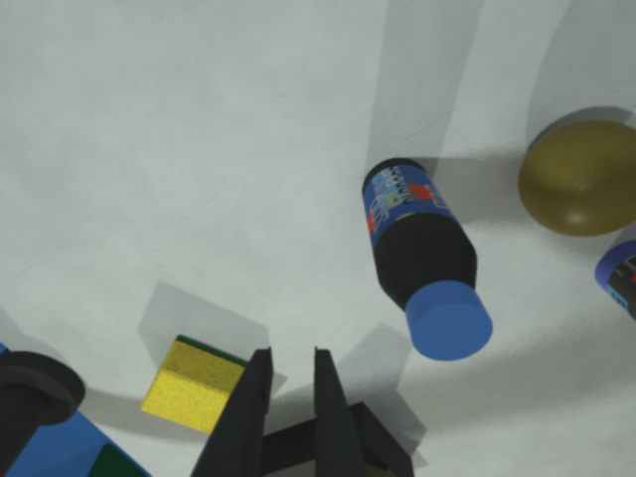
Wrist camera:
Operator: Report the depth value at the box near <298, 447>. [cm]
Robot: 37.0 cm.
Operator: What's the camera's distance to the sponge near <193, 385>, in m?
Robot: 0.304 m.
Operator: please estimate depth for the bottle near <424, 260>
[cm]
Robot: 15.2 cm.
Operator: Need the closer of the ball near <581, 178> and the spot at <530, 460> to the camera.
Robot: The ball near <581, 178>.
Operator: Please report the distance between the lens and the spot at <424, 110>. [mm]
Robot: 228 mm.
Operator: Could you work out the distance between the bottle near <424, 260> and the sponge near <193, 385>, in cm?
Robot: 23.9 cm.
